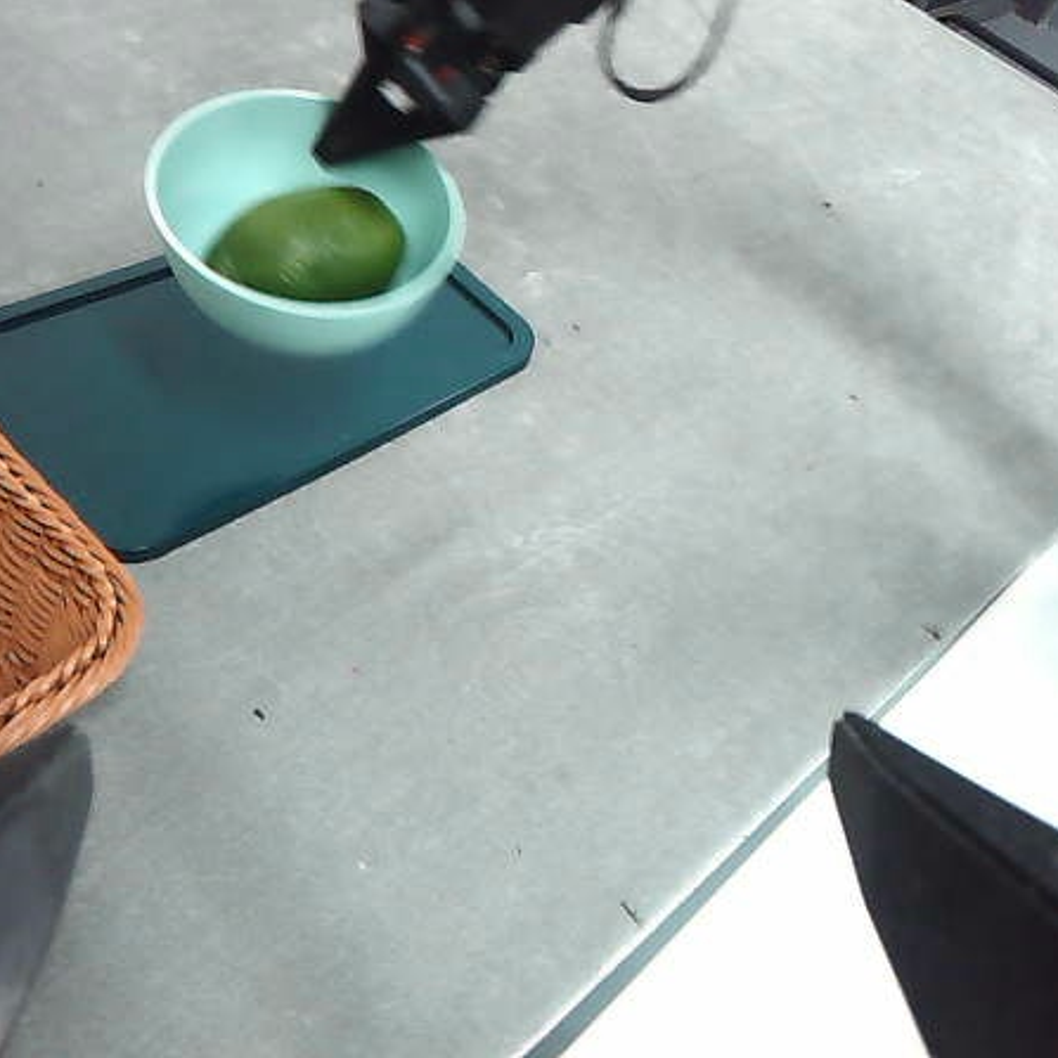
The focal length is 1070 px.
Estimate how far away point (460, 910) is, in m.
0.387
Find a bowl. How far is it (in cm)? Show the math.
Pixel: (200, 171)
Edges: (152, 146), (431, 296)
Size in pixels = √((431 − 152)² + (296 − 146)²) = 317 px
Real size ≈ 13.7 cm
Distance from the camera = focal length × real size / size in pixels = 1070 × 13.7 / 317 = 46.2 cm
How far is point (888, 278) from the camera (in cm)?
70.9
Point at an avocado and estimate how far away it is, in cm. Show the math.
Pixel: (308, 242)
Edges: (214, 244), (405, 244)
Size in pixels = 405 − 214 = 191 px
Real size ≈ 9.0 cm
Distance from the camera = focal length × real size / size in pixels = 1070 × 9.0 / 191 = 50.4 cm
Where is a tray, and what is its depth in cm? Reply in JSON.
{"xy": [166, 408], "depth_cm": 50.8}
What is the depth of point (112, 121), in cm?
65.1
